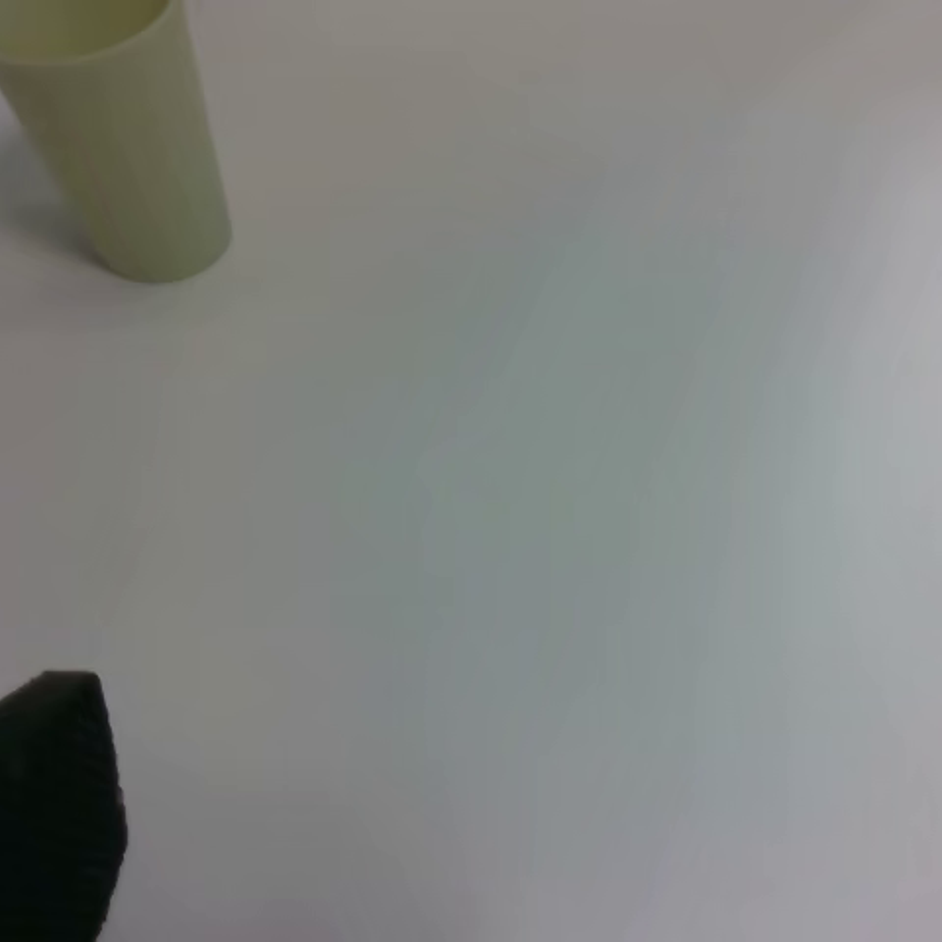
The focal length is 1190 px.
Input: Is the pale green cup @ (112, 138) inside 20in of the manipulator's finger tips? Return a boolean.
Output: True
